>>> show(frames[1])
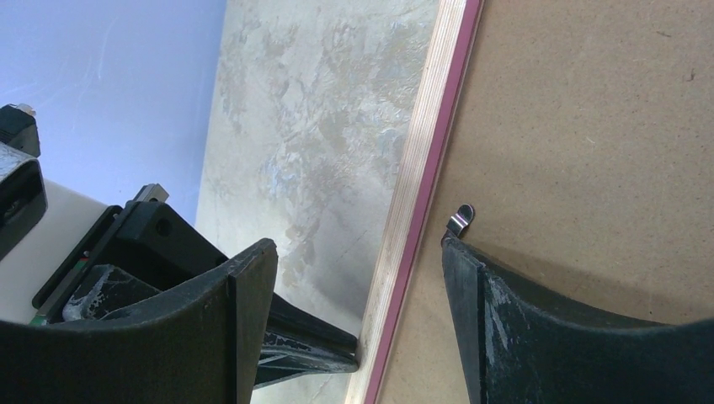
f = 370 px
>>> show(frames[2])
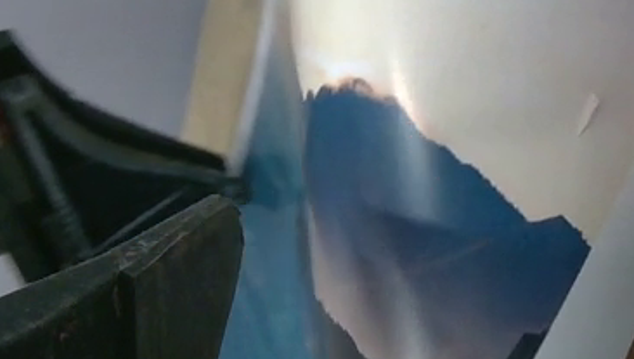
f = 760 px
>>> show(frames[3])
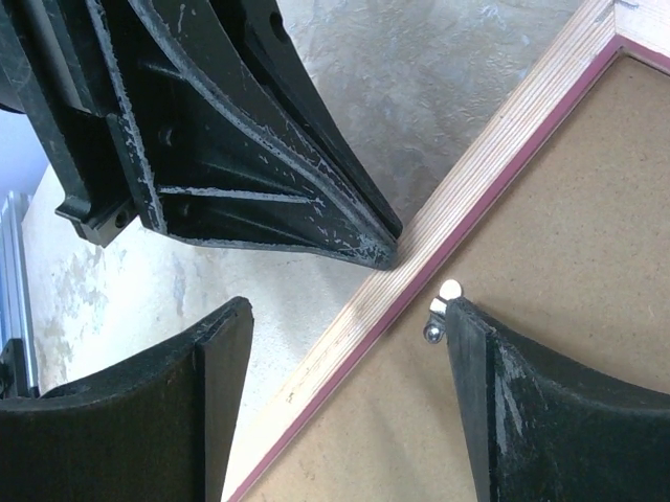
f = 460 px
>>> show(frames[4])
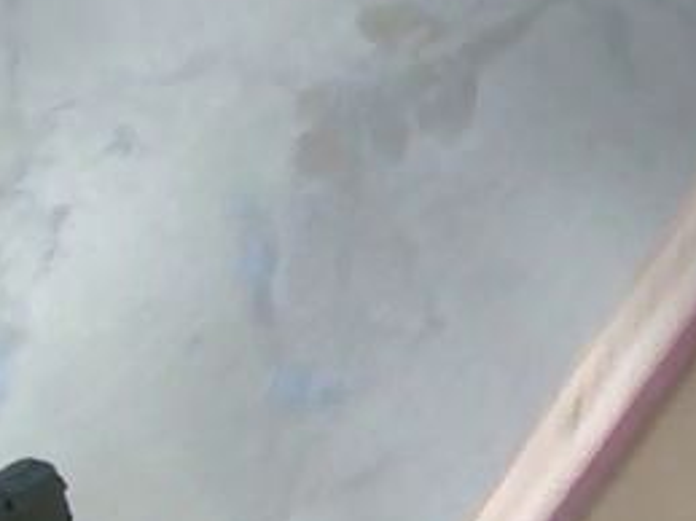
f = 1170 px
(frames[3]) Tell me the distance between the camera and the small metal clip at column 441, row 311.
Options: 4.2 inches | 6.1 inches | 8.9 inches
6.1 inches
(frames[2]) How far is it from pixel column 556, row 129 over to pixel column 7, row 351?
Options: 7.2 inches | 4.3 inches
4.3 inches
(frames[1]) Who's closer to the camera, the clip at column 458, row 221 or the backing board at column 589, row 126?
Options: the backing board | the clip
the backing board
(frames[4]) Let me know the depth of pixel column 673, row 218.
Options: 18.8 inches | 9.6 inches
9.6 inches
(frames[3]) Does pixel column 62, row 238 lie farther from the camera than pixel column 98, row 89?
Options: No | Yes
Yes
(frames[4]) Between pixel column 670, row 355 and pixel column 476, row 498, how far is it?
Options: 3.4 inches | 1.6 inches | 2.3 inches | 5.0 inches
2.3 inches
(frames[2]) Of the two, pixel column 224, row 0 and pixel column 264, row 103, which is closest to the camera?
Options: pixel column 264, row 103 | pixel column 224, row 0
pixel column 264, row 103
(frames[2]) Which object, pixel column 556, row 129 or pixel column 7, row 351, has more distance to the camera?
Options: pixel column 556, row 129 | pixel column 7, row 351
pixel column 556, row 129
